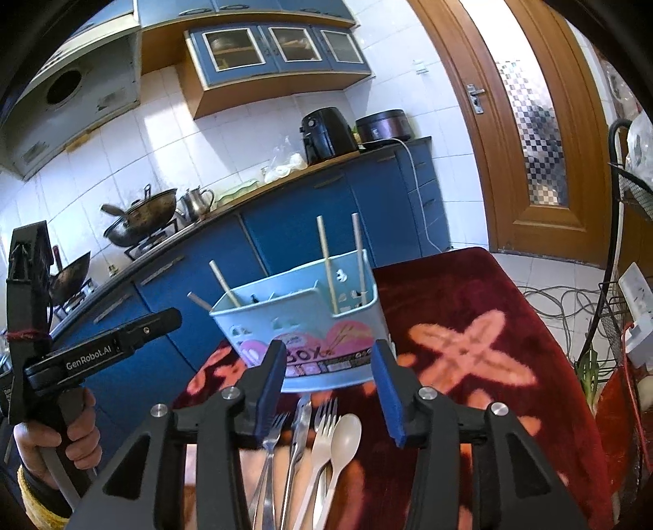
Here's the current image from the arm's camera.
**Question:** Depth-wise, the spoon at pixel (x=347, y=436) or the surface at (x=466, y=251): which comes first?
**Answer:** the spoon at pixel (x=347, y=436)

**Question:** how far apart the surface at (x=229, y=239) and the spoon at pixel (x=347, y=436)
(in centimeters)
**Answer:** 65 centimeters

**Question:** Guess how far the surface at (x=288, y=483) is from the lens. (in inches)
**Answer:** 7 inches

